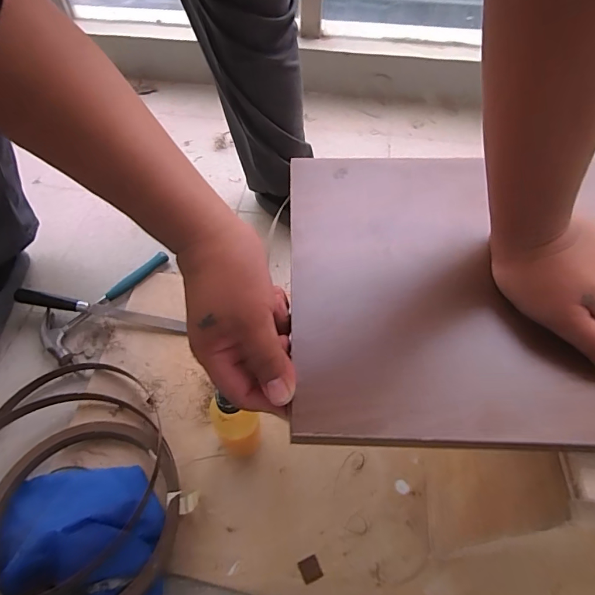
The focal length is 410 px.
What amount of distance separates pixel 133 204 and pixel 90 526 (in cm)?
38.7

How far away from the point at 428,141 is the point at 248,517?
0.842 m

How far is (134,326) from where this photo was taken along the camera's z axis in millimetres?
660

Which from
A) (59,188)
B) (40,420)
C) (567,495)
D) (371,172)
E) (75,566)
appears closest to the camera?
(567,495)

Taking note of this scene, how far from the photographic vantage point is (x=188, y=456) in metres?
0.582

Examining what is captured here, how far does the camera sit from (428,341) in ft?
1.044

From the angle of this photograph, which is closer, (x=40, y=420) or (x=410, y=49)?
(x=40, y=420)

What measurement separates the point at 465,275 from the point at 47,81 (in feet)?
1.094

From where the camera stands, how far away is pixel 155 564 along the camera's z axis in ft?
1.591

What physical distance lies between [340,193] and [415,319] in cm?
13.6

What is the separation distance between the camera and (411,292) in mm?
342

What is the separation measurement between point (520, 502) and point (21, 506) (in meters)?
0.546

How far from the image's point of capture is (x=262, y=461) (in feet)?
1.924

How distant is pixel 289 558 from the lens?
53.1cm

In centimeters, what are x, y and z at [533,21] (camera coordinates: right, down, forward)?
(13.3, -15.7, 22.8)

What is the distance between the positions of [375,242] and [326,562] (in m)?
0.402

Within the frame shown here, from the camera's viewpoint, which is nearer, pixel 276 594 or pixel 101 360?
pixel 276 594

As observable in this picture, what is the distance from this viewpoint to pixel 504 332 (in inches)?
12.67

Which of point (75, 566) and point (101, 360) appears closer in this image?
point (75, 566)

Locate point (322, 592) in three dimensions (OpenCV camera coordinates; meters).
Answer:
(0.026, 0.335, 0.515)

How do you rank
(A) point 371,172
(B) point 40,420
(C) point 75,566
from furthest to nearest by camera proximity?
(B) point 40,420, (C) point 75,566, (A) point 371,172

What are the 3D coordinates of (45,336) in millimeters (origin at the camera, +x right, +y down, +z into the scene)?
(-410, 60, 648)

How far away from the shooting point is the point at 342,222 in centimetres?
36.0
